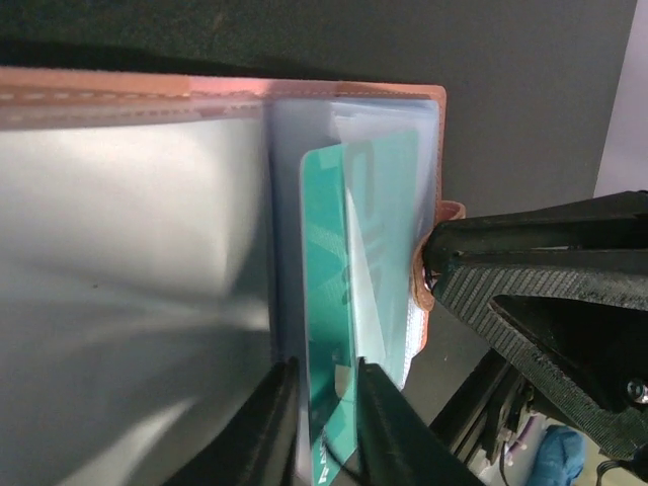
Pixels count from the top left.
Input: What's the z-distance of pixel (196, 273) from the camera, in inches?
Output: roughly 3.0 inches
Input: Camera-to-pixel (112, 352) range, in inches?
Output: roughly 2.6 inches
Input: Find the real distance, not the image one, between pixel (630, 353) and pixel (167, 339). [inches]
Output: roughly 5.0 inches
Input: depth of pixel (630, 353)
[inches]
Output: roughly 4.5 inches
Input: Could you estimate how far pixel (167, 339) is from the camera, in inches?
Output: roughly 2.9 inches
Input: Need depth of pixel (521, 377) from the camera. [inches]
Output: roughly 13.3 inches
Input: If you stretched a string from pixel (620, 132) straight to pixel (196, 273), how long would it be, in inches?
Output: roughly 23.7 inches
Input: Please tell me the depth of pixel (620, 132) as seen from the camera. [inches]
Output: roughly 19.7 inches
